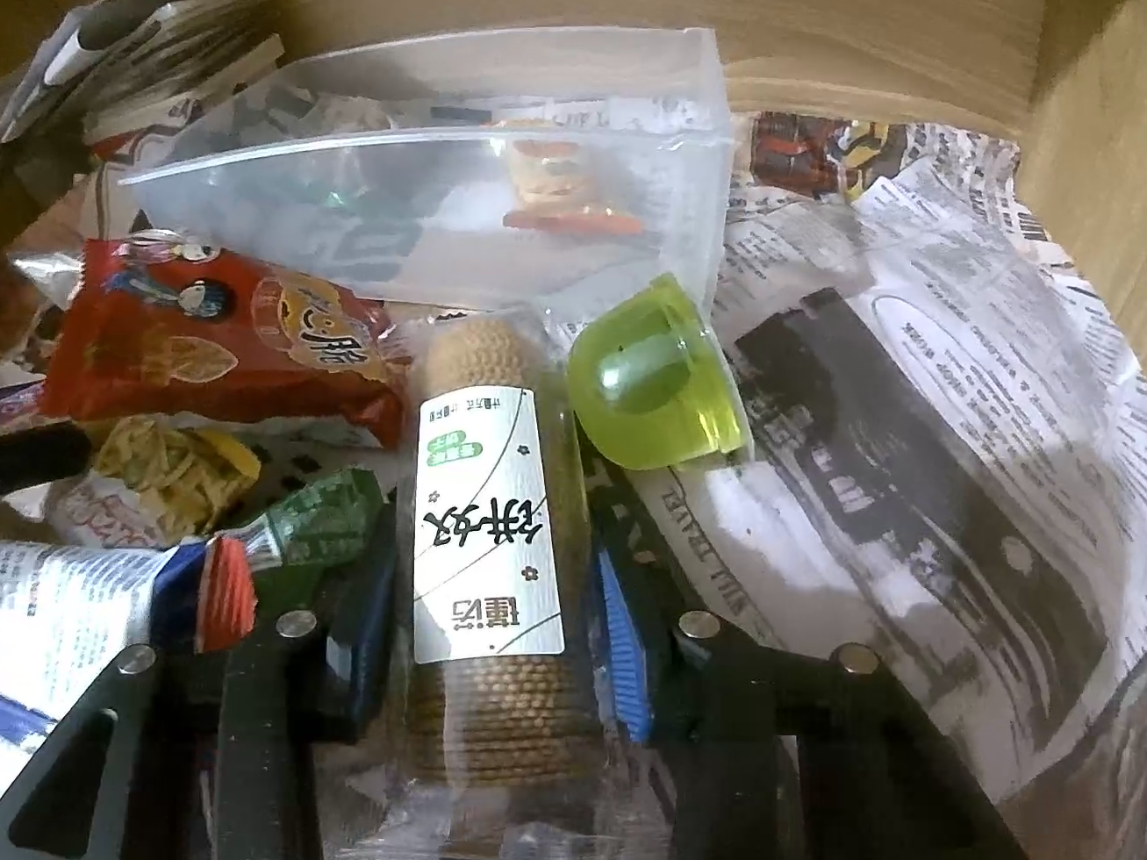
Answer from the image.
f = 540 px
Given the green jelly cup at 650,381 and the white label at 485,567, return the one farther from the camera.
The green jelly cup
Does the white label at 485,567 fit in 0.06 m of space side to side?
Yes
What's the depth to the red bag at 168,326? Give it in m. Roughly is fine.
0.13 m
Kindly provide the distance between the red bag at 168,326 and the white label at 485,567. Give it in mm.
105 mm
